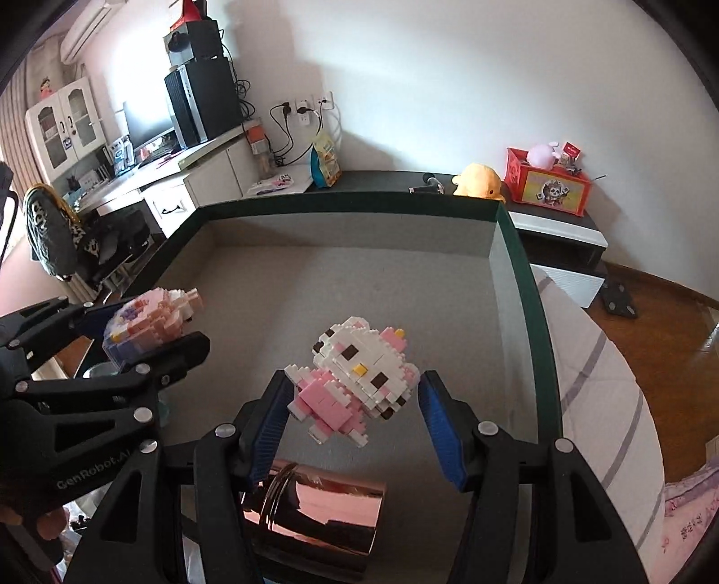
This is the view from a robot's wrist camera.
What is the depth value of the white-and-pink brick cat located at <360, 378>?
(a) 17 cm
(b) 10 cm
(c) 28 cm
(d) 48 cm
b
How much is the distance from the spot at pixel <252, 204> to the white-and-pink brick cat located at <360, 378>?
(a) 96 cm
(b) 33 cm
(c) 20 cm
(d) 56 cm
c
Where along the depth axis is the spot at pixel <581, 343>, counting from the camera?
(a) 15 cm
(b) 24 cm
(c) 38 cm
a
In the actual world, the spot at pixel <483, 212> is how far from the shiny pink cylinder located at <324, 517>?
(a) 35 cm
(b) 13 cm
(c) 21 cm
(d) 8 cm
c
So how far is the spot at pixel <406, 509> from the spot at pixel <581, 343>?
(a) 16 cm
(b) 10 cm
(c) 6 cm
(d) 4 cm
a
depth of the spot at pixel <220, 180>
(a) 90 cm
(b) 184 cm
a
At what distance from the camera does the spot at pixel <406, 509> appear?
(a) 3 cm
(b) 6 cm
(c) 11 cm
c
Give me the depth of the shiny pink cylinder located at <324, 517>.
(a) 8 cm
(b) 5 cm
a
